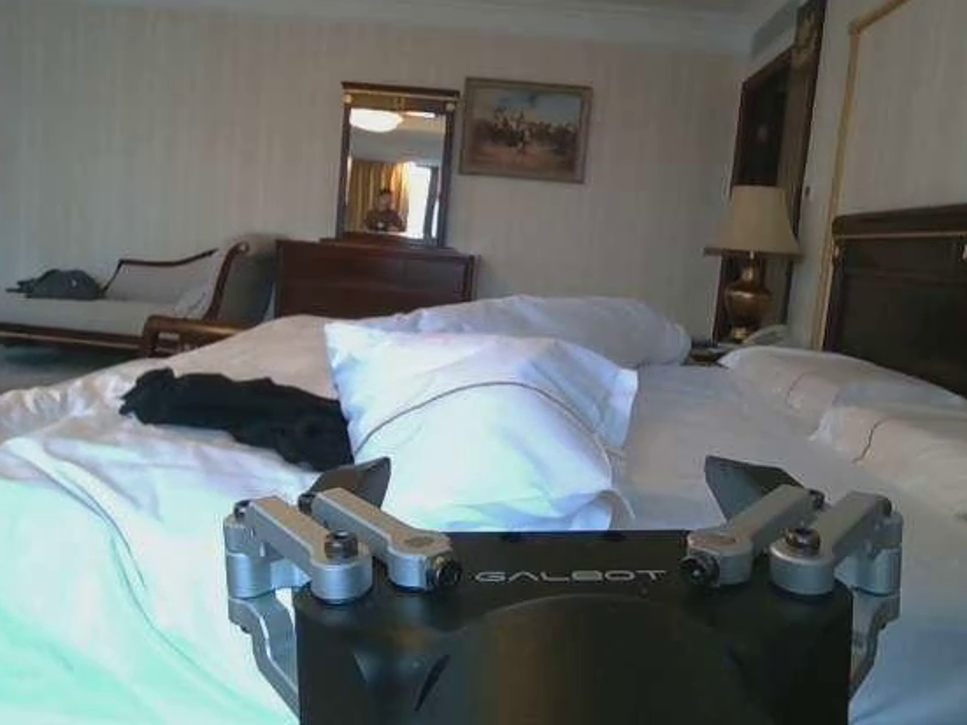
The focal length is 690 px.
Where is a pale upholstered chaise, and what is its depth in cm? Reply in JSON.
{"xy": [222, 285], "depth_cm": 359.5}
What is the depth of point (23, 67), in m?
4.15
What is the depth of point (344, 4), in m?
4.09
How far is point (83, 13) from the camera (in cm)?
411.8
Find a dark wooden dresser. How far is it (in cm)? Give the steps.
Location: (339, 278)
Endpoints: (276, 278), (472, 278)
Size in the image = 472 - 276 = 196 px
True size ≈ 109.1 cm
Distance = focal length · true size / size in the image = 690 · 109.1 / 196 = 384.1 cm
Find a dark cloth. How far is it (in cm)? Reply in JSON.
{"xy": [281, 430], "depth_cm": 102.5}
